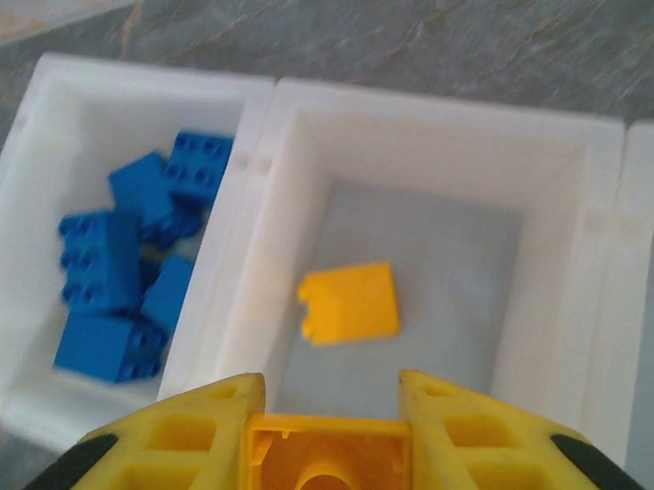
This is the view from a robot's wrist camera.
**Judging by the image, how wide do you think the blue studded plastic brick at <114, 349> is?**
31 mm

**Measure longest side of the blue studded plastic brick at <114, 349>.**
49 mm

**What width must the gripper clear to close on the yellow-orange lego at <351, 301>?**
39 mm

**Tell me how far into the scene the yellow-orange lego at <351, 301> sits, measured from the camera.**
177 mm

**Let me check the distance from the blue studded plastic brick at <114, 349> to the yellow-orange lego at <351, 301>.**
120 mm

